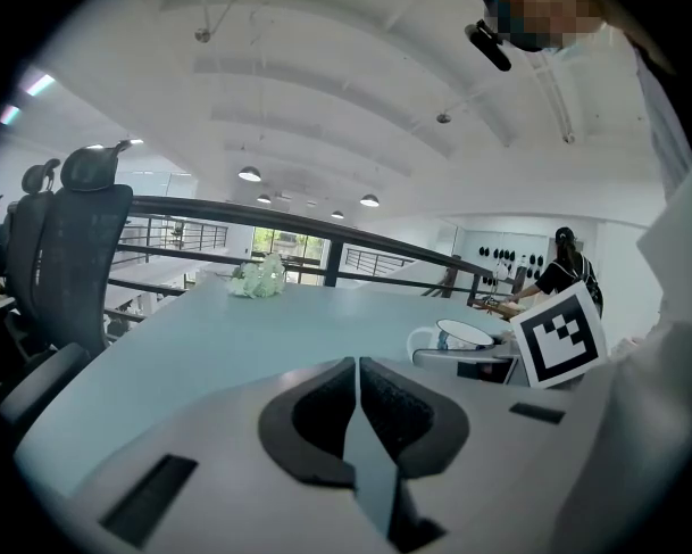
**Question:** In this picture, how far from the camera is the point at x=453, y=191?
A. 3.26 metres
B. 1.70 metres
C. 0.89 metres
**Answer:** A

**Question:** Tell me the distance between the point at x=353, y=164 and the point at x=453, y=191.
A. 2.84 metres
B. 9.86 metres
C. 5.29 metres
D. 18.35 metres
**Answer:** A

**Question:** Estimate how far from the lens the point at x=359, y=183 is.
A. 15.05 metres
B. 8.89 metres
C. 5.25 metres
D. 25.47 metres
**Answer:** C

